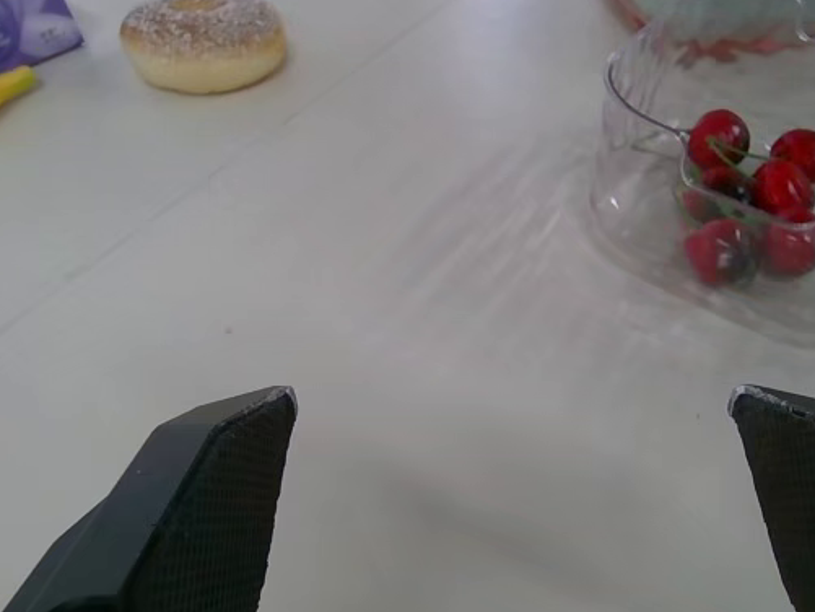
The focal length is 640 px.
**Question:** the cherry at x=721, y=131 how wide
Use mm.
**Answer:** 29 mm

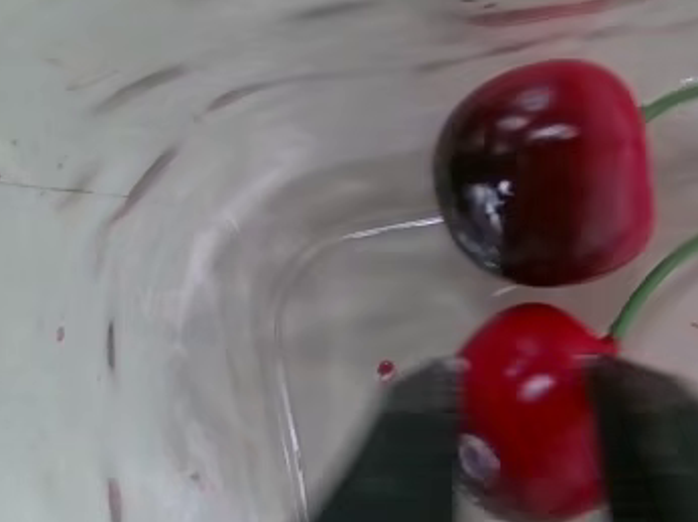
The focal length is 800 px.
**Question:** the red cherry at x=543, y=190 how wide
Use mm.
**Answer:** 29 mm

